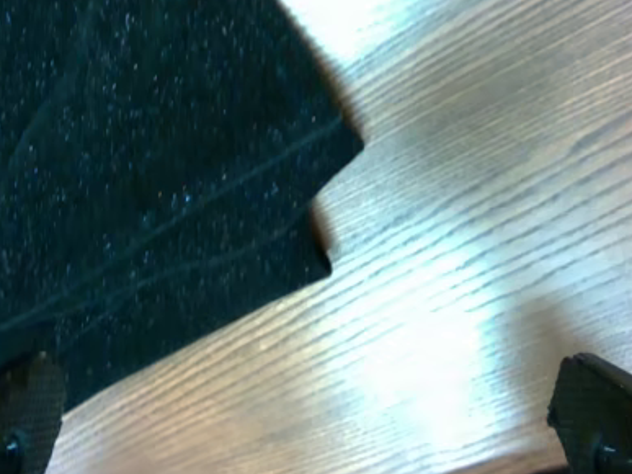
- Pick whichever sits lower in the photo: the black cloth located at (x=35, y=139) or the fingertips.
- the fingertips
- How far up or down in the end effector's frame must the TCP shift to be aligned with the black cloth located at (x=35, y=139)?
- down: 38 millimeters
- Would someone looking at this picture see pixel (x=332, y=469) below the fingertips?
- yes
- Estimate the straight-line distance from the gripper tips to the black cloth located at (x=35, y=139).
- 291 millimeters
